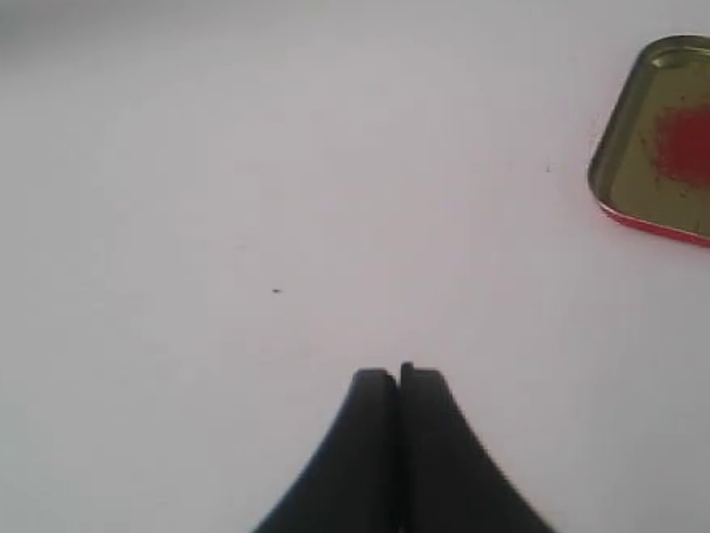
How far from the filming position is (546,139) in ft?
1.309

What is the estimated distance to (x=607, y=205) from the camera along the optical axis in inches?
14.05

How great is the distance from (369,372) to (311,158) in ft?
0.447

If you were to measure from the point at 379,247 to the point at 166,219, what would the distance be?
11.3cm

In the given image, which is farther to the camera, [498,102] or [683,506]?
[498,102]

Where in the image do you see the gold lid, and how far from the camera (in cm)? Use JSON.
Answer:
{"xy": [705, 142], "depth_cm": 37.5}

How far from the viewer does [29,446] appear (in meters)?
0.338

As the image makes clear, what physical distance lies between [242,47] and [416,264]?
0.213 m

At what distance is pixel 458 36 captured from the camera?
466mm

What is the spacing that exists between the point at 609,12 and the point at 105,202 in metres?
0.306

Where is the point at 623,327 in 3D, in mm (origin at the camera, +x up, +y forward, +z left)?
(-25, 326, -111)

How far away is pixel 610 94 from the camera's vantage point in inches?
16.26

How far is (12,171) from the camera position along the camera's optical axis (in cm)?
44.8

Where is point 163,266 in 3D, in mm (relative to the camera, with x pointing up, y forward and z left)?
(0, 386, 92)

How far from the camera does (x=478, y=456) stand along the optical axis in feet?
0.292

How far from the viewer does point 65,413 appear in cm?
34.6

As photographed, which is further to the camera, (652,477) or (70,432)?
(70,432)

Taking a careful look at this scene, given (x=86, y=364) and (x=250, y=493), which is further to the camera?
(x=86, y=364)
